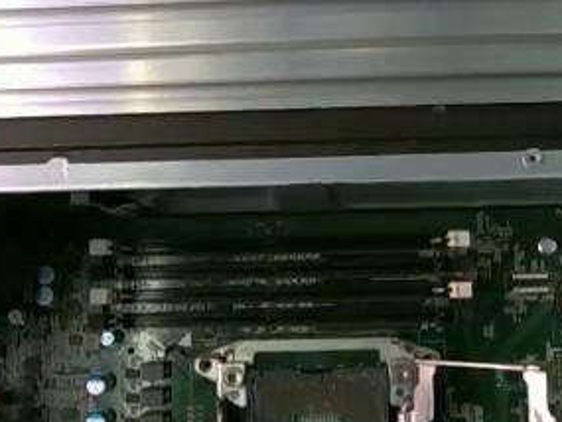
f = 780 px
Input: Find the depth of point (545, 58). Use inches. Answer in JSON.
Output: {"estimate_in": 14.3}
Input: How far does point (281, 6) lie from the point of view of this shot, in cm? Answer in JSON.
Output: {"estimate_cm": 37.7}
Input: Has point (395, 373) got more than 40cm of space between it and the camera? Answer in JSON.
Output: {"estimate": false}
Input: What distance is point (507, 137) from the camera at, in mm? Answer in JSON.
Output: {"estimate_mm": 185}
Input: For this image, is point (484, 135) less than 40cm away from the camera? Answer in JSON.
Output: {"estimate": true}
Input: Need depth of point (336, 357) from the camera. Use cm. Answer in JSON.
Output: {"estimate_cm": 32.8}
